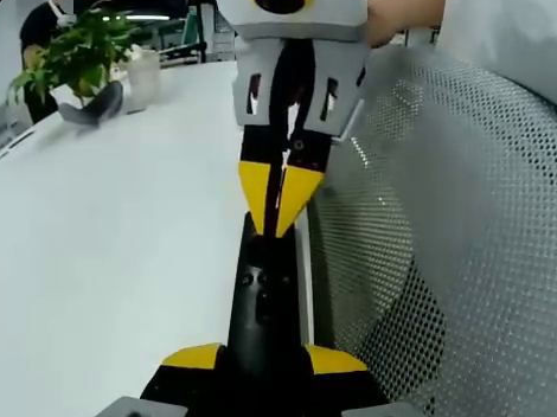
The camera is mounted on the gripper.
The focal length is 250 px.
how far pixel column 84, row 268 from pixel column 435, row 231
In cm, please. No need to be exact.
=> 27 cm
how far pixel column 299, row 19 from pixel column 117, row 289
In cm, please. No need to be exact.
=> 21 cm
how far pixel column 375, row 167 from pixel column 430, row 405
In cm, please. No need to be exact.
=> 19 cm
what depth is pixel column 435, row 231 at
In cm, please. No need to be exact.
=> 15 cm
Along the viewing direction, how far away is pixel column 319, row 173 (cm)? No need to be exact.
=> 14 cm
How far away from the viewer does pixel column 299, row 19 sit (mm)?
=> 103 mm
